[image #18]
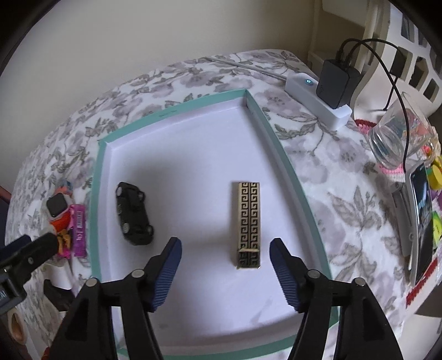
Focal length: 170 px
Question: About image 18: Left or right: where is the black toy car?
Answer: Left.

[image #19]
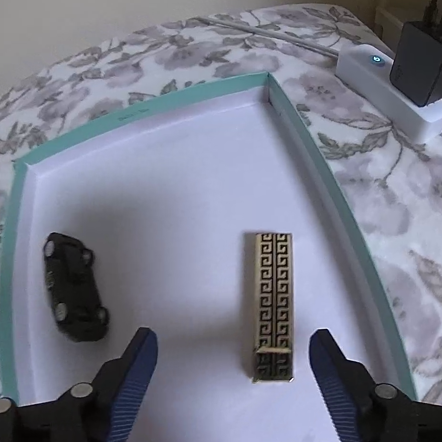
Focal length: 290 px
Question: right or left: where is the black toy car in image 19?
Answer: Left.

